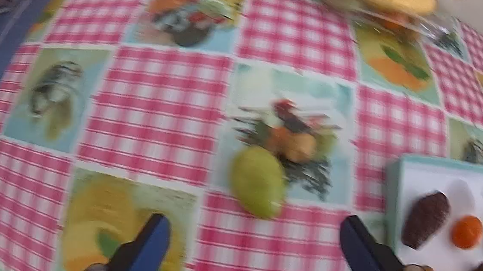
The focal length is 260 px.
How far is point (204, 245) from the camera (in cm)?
18.6
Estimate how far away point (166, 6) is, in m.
0.256
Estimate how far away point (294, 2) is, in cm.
28.5
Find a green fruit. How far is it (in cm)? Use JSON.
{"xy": [256, 177], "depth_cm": 17.4}
